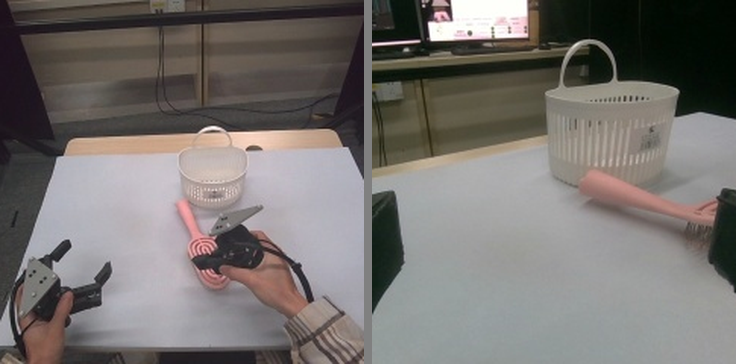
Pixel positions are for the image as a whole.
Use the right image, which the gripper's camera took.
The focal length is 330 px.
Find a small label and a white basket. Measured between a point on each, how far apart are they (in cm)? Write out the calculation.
Small label: pixel (653, 140), depth ~ 35.6 cm
White basket: pixel (610, 132), depth ~ 33.9 cm
Difference in the image plane ~ 5.1 cm
Depth difference = 35.6 - 33.9 = 1.7 cm
Distance = sqrt(difference in the image plane**2 + depth difference**2) = sqrt(5.1**2 + 1.7**2) = 5.4 cm
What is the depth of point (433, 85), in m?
1.45
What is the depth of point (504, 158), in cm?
47.1
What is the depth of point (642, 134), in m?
0.34
